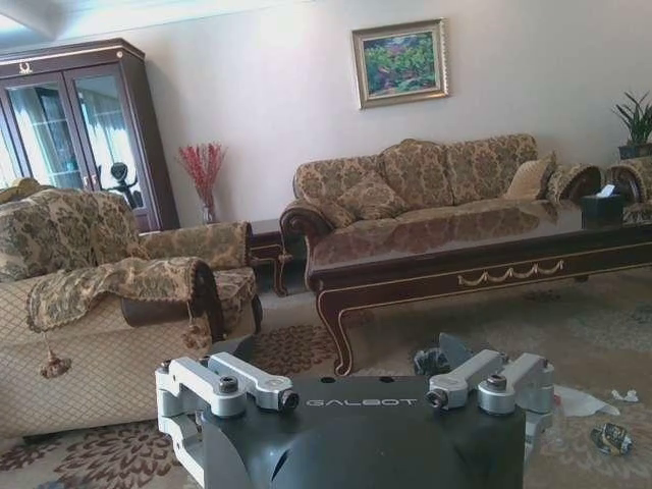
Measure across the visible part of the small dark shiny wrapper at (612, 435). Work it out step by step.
Real span ~ 8.6 cm
Opposite edges: (607, 453), (616, 425)
Apparent span = sqrt((616 - 607)**2 + (453 - 425)**2) = 29 px
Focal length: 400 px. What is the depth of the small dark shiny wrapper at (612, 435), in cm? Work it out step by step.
Distance = focal length * real span / apparent span = 400 * 8.6 / 29 = 118.6 cm
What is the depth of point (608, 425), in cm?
120.3
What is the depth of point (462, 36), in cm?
344.3
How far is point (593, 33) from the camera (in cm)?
346.6
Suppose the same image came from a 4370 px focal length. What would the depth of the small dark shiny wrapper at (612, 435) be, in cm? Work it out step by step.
Distance = focal length * real span / apparent span = 4370 * 8.6 / 29 = 1295.9 cm
